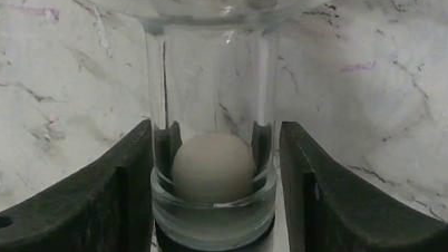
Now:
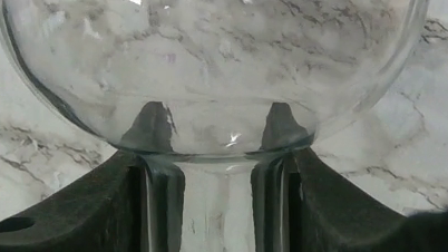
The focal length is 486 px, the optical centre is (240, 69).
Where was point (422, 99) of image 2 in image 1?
[427, 71]
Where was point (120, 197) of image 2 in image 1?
on the gripper
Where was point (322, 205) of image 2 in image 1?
on the gripper
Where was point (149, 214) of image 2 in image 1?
on the gripper
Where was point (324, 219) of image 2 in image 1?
on the gripper
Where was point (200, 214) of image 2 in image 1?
moved
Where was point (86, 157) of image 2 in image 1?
out of view
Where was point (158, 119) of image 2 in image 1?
moved
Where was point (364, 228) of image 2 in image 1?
on the gripper
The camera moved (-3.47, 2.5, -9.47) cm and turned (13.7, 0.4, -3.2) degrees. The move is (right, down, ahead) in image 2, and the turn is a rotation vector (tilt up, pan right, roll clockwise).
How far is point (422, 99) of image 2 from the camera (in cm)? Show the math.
Match in image 1: (427, 71)
Lens distortion: small
Corrected for the turn = (427, 71) rotated by (-13.7, -0.4, 3.2) degrees = (425, 200)
Parallax in y = 200 - 99 = 101 px
Pixels from centre = 200 - 69 = 131 px
Depth = (focal length · move down - pixels from centre · move ahead) / parallax = (486 · 2.5 - 131 · (-9.47)) / 101 = (1215 - (-1240.57)) / 101 = 2455.57 / 101 = 24.3 cm
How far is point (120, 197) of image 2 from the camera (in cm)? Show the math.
Match in image 1: it moves with the camera, so can't triangulate
Estimated depth ≈ 8.9 cm
